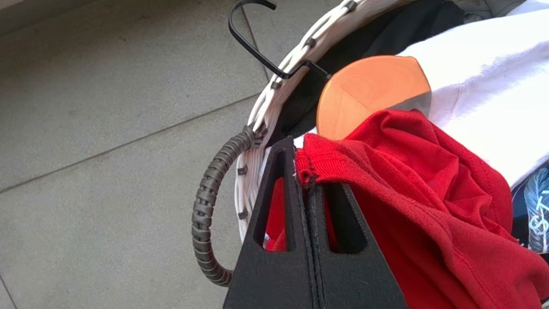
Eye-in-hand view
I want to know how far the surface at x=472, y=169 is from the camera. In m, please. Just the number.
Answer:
0.269
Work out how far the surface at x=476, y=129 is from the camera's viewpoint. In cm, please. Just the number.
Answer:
28.8
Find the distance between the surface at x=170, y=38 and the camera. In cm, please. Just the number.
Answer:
61.2
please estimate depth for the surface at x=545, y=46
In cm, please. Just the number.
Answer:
26.3
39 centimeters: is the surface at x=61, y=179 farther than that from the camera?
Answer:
Yes.
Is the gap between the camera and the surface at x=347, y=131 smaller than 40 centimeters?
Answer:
Yes.
